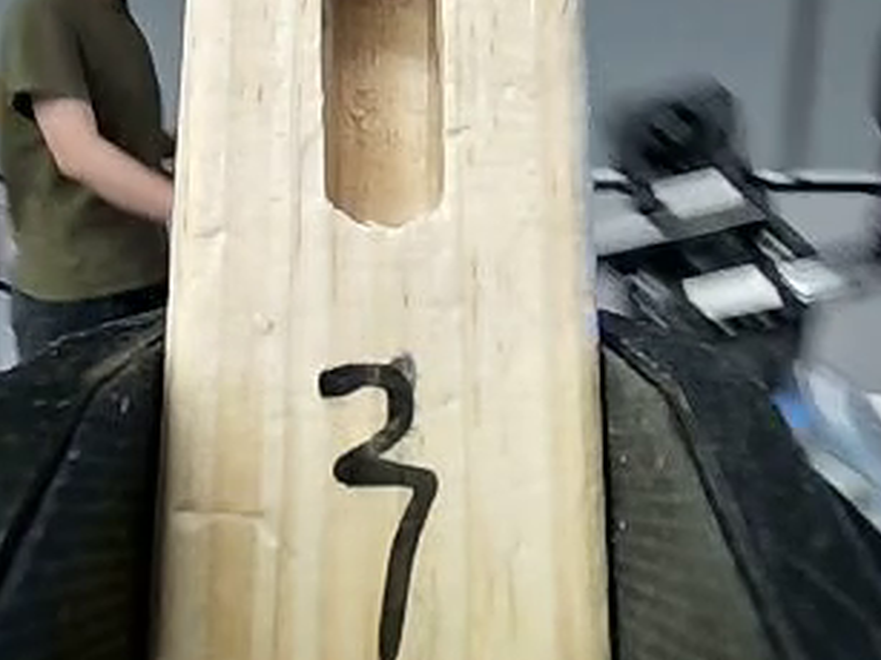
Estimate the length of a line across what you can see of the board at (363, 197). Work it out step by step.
Actual size ≈ 4.0 cm
Opposite edges: (176, 197), (586, 197)
Size in the image = 586 - 176 = 410 px
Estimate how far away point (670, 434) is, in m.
0.073
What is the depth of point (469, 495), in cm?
7.7
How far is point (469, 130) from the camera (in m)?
0.084
